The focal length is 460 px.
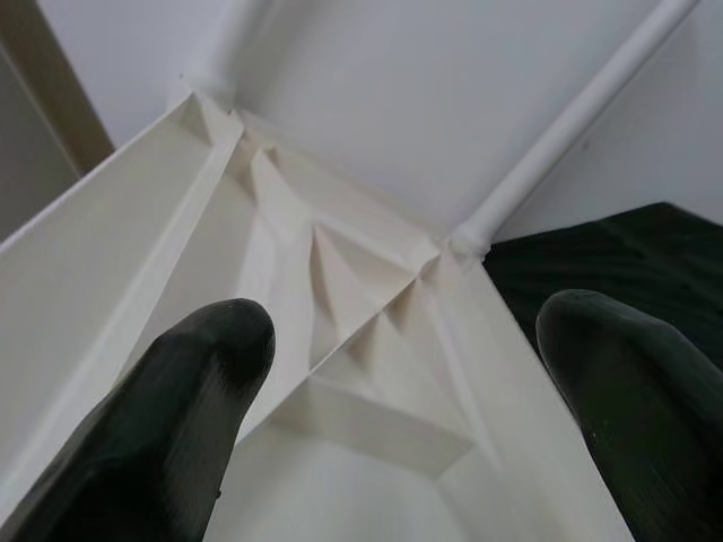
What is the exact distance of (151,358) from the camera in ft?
0.227

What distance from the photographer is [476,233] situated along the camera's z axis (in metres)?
0.525

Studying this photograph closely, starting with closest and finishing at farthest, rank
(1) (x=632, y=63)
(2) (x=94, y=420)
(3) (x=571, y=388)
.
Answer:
(2) (x=94, y=420) → (3) (x=571, y=388) → (1) (x=632, y=63)

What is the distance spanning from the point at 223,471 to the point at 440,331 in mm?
346

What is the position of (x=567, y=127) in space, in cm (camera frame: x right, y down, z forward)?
(21.9, -15.3, 50.0)

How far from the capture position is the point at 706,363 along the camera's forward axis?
2.54 inches

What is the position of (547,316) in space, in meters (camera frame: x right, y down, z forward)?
(0.039, 0.010, 0.099)

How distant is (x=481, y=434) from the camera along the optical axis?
0.315 metres

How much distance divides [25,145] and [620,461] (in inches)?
40.79

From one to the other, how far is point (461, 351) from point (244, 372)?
1.061 ft

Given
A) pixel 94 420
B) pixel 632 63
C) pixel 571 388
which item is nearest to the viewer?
pixel 94 420

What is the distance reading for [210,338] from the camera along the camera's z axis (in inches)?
2.89

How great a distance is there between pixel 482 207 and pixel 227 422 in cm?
48.3

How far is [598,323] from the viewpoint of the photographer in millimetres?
80

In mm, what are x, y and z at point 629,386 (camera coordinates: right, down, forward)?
(41, 18, 72)

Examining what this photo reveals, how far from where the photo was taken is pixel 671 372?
0.211ft

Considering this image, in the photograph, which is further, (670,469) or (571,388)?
(571,388)

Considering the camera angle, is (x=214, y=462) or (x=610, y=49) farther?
(x=610, y=49)

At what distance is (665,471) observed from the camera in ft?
0.212

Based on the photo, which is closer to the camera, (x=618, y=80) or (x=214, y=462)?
(x=214, y=462)

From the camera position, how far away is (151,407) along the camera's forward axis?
60mm

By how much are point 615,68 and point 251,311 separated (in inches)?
20.49
